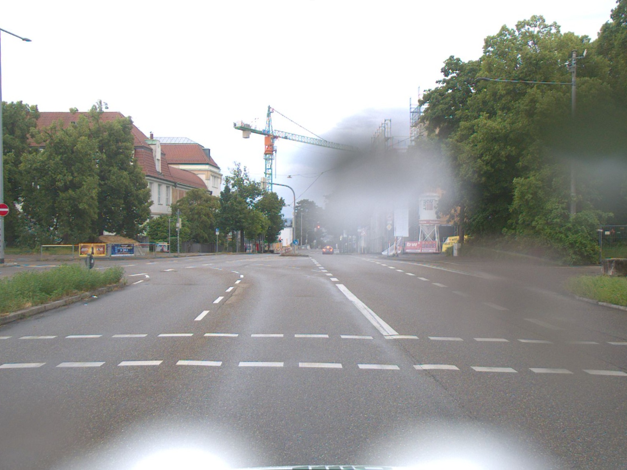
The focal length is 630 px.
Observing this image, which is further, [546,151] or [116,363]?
[546,151]

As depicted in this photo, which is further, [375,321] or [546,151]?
[546,151]

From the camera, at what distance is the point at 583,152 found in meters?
36.9

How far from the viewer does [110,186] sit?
187 ft

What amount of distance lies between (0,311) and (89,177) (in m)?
43.8

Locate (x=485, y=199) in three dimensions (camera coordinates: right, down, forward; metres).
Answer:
(11.43, -2.25, 42.07)

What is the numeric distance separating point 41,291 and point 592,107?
108 ft

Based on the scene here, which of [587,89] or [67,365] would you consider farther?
[587,89]

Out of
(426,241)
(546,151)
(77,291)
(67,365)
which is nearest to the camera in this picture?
(67,365)

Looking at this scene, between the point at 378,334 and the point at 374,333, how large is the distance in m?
0.08

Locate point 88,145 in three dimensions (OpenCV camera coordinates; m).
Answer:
(-18.43, -7.00, 51.72)

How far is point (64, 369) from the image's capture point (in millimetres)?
7085

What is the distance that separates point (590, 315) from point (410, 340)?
238 inches

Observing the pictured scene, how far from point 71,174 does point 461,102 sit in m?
30.8

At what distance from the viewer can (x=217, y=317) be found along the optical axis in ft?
38.5

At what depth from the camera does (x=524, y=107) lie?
37.2 metres

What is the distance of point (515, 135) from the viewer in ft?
124

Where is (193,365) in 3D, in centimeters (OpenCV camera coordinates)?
(-139, 144, 731)

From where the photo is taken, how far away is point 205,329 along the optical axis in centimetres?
1025

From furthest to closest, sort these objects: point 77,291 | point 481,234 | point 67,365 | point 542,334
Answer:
point 481,234 → point 77,291 → point 542,334 → point 67,365

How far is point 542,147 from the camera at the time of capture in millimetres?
36770

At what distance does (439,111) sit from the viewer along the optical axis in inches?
1734

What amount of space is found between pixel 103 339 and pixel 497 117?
3474cm
